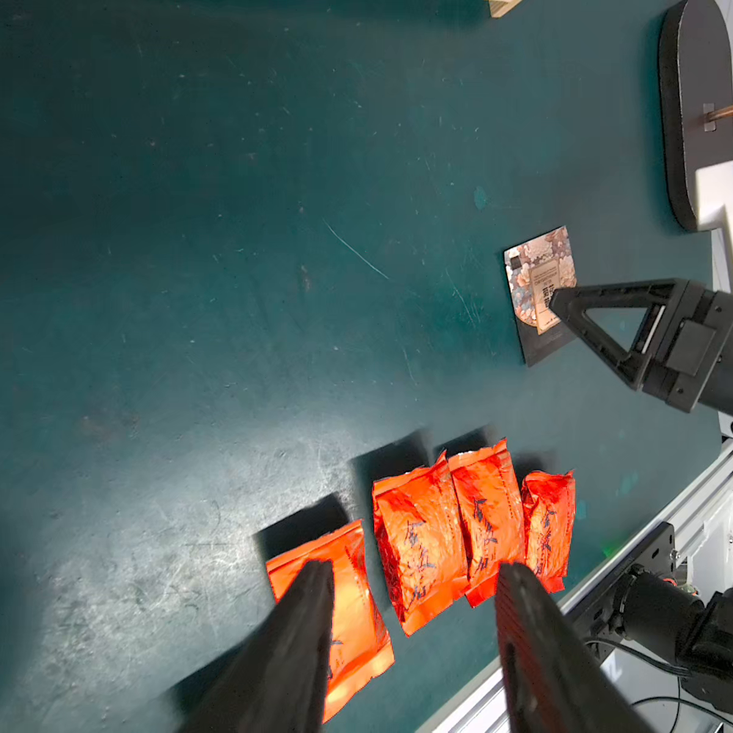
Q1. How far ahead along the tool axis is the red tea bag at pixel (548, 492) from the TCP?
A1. About 17.4 cm

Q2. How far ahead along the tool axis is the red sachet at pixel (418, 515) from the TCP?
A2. About 11.5 cm

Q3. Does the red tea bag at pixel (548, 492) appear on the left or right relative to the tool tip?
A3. Right

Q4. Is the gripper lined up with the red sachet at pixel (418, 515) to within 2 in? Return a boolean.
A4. False

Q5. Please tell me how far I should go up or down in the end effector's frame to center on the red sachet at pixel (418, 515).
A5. 10.1 cm down

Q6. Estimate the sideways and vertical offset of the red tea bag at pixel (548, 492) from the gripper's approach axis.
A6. 10.0 cm right and 14.2 cm down

